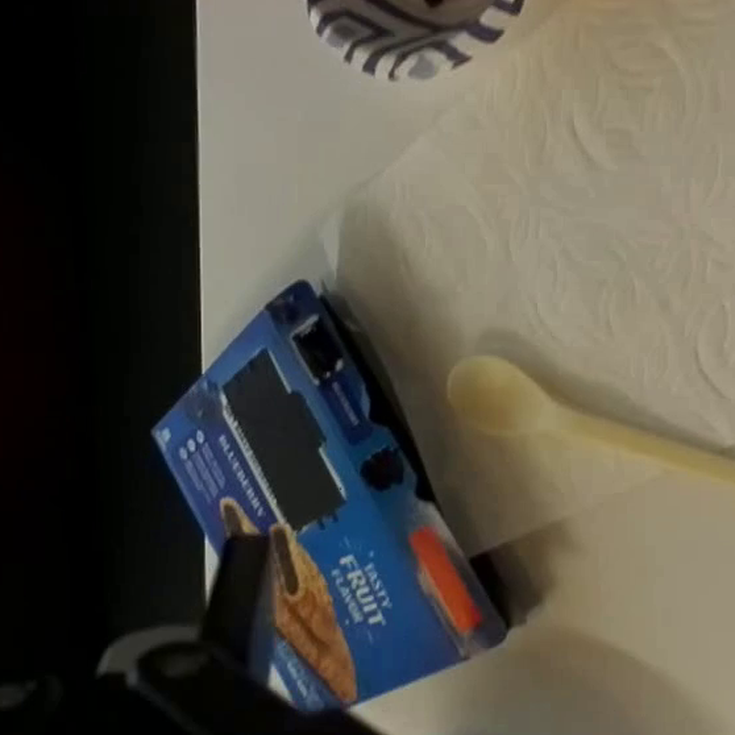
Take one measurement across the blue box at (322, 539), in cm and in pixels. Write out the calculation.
True size ≈ 19.5 cm
Endpoints: (224, 352), (400, 685)
Apparent size = sqrt((400 - 224)^2 + (685 - 352)^2) = 377 px
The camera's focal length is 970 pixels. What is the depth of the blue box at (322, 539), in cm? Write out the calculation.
Distance from the camera = focal length * true size / apparent size = 970 * 19.5 / 377 = 50.2 cm
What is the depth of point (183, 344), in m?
1.02
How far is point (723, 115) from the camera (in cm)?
34.1
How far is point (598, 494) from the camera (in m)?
0.42
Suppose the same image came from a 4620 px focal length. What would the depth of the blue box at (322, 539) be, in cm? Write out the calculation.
Distance from the camera = focal length * true size / apparent size = 4620 * 19.5 / 377 = 239.0 cm
